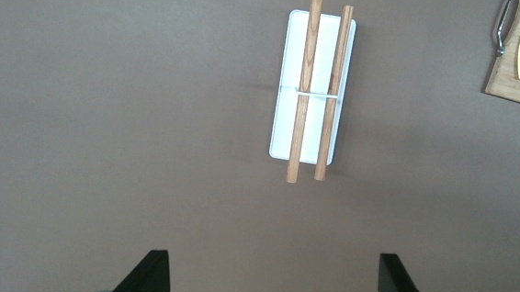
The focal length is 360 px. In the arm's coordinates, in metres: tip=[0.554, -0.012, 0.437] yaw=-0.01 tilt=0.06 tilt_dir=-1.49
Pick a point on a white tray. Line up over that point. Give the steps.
White tray: pixel (285, 117)
Spot straight below the gripper: (288, 149)
Gap right in the picture ~ -0.005 m
Gap up in the picture ~ 0.036 m
Picture right, in the arm's axes = (cos(yaw), sin(yaw)) = (cos(-0.01), sin(-0.01)) = (1.000, -0.010)
Picture up, in the arm's axes = (-sin(yaw), cos(yaw)) = (0.010, 1.000)
Move = gap right * picture right + gap up * picture up = -0.005 * (1.000, -0.010) + 0.036 * (0.010, 1.000) = (-0.005, 0.036) m
Target = tip + move = (0.554, -0.012) + (-0.005, 0.036) = (0.549, 0.024) m
Distance to move = sqrt((-0.005)**2 + 0.036**2) = 0.036 m
Already lined up (within 0.02 m)? 0.036 >= 0.02, so no
